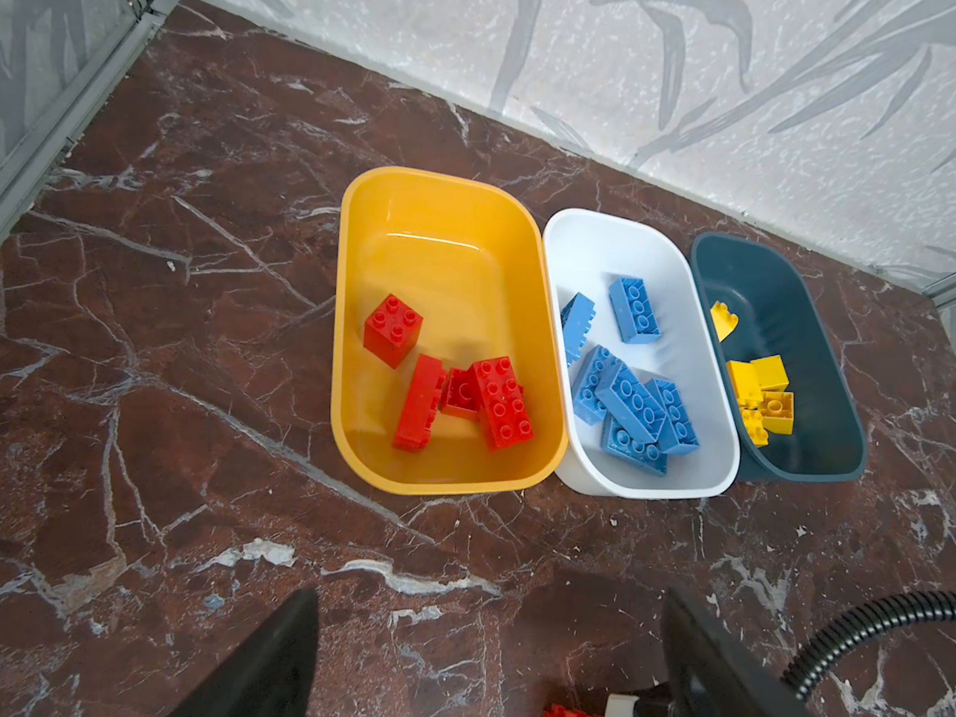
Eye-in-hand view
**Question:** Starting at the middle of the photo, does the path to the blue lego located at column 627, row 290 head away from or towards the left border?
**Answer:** away from

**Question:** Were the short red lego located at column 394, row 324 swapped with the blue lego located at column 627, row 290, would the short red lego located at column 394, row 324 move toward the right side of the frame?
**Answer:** yes

